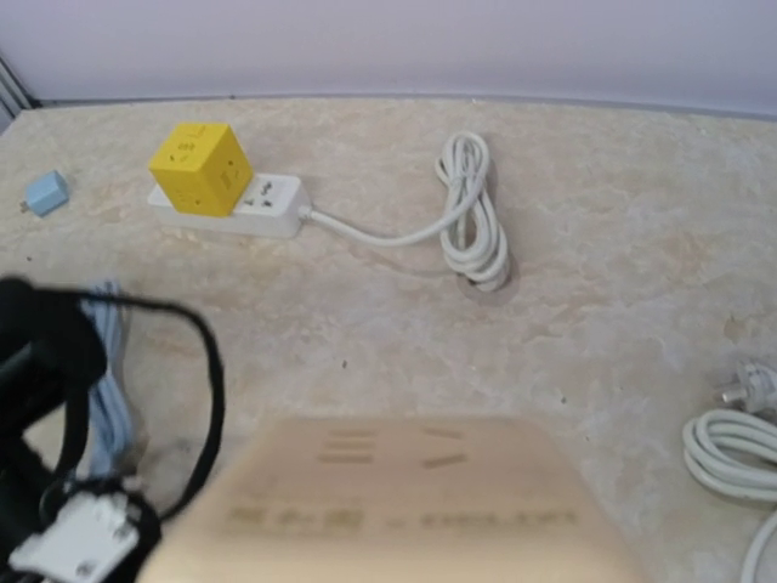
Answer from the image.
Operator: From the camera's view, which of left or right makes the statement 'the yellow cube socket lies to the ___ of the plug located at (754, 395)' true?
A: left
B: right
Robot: A
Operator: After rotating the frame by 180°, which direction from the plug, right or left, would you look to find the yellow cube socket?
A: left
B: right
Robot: B
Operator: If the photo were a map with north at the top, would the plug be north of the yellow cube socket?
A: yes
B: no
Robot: B
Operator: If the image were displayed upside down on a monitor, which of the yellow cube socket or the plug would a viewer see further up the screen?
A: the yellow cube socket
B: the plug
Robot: B
